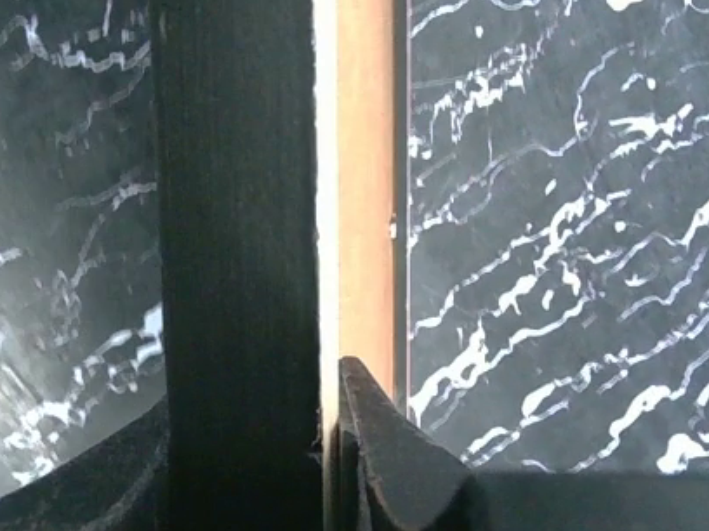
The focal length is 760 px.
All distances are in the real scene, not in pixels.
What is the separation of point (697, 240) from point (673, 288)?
0.04m

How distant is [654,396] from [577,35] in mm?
244

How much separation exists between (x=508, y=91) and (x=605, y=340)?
0.574ft

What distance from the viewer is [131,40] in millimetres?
364

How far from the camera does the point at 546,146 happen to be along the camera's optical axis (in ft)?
1.50

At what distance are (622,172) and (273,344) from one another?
1.396ft

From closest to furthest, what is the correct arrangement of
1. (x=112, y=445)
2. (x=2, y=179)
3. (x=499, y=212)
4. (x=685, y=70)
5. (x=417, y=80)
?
1. (x=112, y=445)
2. (x=2, y=179)
3. (x=417, y=80)
4. (x=499, y=212)
5. (x=685, y=70)

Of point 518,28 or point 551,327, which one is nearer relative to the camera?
point 518,28

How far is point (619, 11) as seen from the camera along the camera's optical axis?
464mm

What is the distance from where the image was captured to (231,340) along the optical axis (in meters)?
0.10

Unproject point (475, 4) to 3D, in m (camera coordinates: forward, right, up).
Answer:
(0.429, 0.067, 0.146)

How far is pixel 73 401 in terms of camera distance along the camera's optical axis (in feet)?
1.23

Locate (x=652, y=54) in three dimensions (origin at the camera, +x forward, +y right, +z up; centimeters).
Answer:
(47.7, 18.4, 13.1)

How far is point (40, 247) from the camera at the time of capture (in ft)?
1.18

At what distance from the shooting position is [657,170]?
492mm

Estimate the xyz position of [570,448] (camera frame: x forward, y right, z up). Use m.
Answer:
(0.497, 0.141, -0.120)

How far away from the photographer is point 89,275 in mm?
371

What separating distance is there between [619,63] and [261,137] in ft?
1.39

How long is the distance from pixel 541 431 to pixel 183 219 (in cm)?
42.6

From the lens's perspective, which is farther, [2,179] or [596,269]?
[596,269]

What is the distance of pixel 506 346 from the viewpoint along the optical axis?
0.47 m

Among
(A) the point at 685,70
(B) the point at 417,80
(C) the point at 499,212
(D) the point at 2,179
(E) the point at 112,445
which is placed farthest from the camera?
(A) the point at 685,70

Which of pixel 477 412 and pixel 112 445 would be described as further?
pixel 477 412
